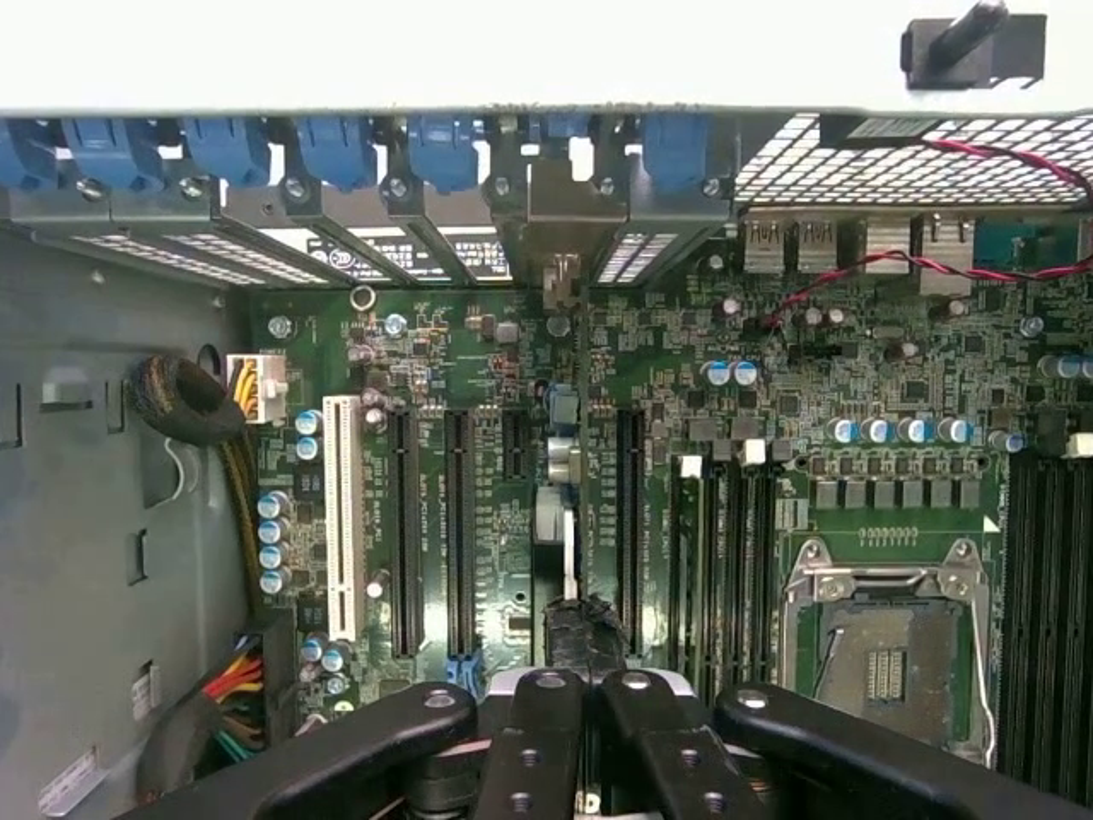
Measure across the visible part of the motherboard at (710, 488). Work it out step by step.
Real span: about 27.4 cm
Edge pixels: (259, 457), (1007, 509)
Apparent span = sqrt((1007 - 259)^2 + (509 - 457)^2) = 750 px
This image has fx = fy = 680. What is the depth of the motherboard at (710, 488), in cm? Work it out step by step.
Distance from the camera = focal length * real span / apparent span = 680 * 27.4 / 750 = 24.8 cm
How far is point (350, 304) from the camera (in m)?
0.240
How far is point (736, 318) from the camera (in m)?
0.240
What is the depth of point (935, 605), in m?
0.245
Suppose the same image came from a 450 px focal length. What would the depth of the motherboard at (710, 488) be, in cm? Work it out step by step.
Distance from the camera = focal length * real span / apparent span = 450 * 27.4 / 750 = 16.4 cm
